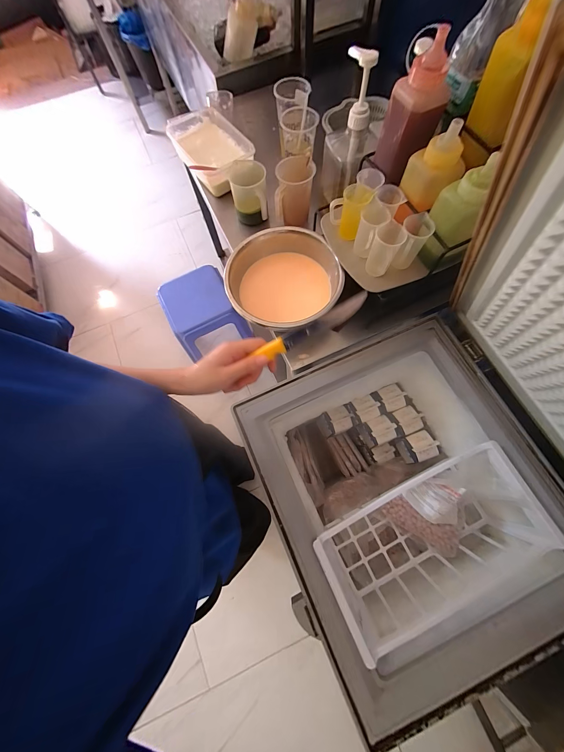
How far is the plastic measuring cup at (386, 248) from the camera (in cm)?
50.9
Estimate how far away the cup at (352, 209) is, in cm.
53.9
